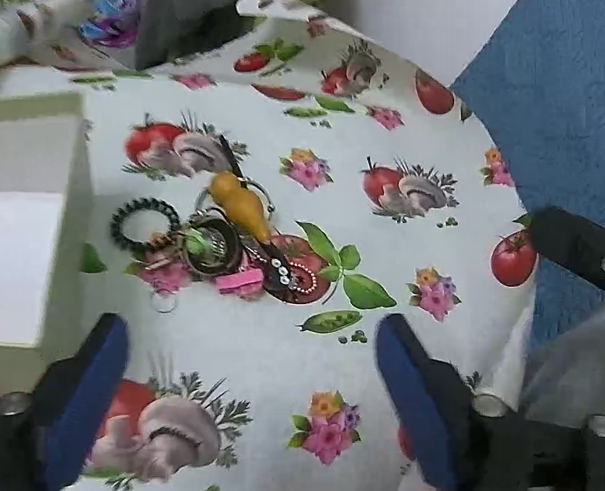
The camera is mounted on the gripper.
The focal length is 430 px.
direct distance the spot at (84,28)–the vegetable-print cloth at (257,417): 122.3 centimetres
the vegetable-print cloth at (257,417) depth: 27.7 centimetres
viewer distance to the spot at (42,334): 15.5 centimetres
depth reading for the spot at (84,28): 102.1 centimetres
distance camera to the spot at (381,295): 37.2 centimetres
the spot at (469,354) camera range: 36.6 centimetres
